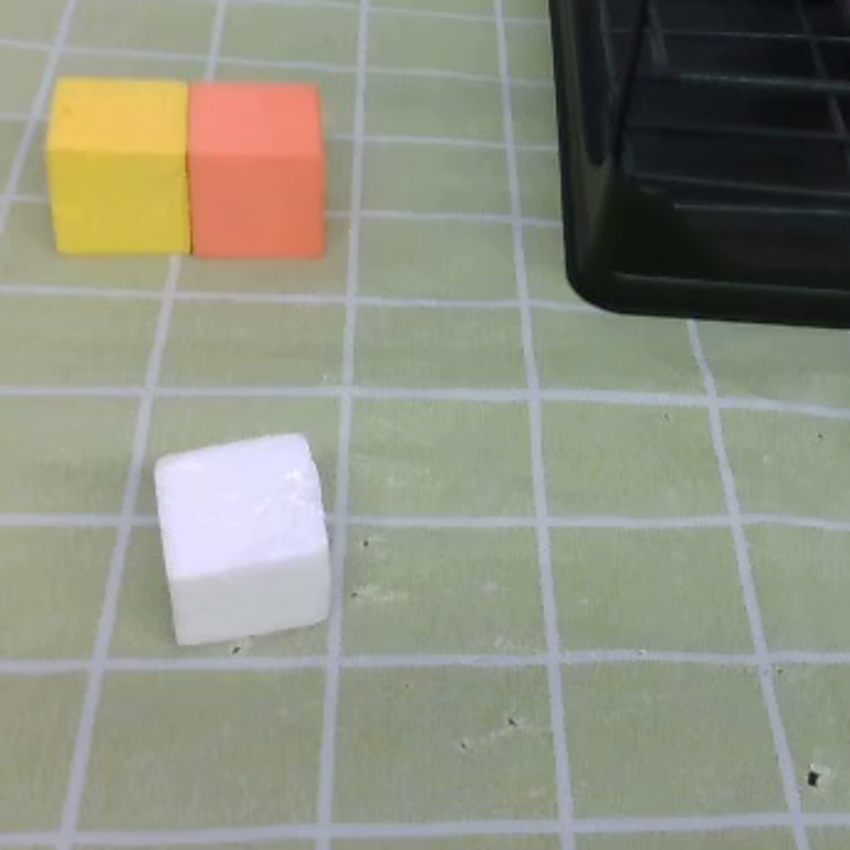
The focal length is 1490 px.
Q: Which is nearer to us in this shot, the white box or the rack?
A: the white box
Q: Looking at the white box, how wide is it?
A: 1.3 inches
